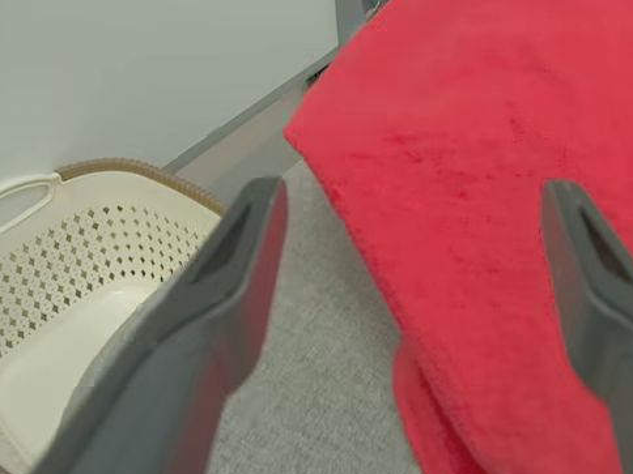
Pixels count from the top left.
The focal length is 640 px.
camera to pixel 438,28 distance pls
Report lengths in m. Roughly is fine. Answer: approximately 0.24 metres
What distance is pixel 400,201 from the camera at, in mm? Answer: approximately 192 millimetres
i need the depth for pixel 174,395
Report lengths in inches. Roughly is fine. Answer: approximately 3 inches
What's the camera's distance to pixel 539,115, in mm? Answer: approximately 191 millimetres
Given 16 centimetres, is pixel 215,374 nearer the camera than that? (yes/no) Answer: yes
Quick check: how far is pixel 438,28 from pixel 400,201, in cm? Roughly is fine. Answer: approximately 9 centimetres
